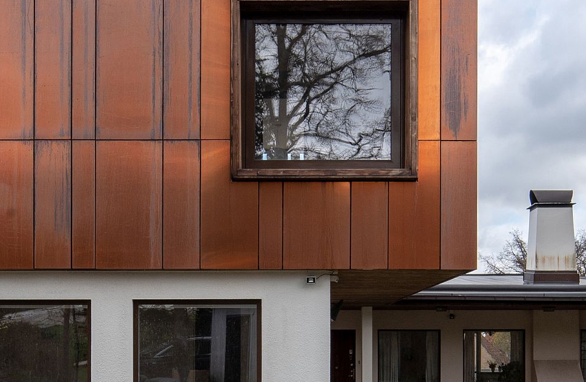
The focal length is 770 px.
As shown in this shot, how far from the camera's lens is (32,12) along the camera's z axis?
9135mm

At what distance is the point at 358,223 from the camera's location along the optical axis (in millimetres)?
8809

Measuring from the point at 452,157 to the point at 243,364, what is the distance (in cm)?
344

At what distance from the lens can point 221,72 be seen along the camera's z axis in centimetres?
897

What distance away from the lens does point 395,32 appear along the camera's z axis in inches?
356

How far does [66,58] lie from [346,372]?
36.5 feet

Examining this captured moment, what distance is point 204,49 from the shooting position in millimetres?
8999

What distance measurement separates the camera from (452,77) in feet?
28.7

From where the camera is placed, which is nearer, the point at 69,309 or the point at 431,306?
the point at 69,309

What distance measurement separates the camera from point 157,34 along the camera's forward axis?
29.7ft

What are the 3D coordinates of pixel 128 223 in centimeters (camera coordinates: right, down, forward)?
(-190, 38, 897)

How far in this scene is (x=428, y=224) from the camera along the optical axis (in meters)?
8.76

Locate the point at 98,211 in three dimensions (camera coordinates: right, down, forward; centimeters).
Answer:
(-225, 24, 898)

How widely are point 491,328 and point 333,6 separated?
11.6 metres

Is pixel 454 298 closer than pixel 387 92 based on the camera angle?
No

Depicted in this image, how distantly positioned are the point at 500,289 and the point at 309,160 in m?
9.33

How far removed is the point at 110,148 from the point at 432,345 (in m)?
11.4

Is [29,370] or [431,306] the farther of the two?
[431,306]

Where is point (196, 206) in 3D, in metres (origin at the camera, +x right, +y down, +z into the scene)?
(-1.11, 0.17, 8.93)

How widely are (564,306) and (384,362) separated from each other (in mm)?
4310

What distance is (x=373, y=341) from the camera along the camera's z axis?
711 inches
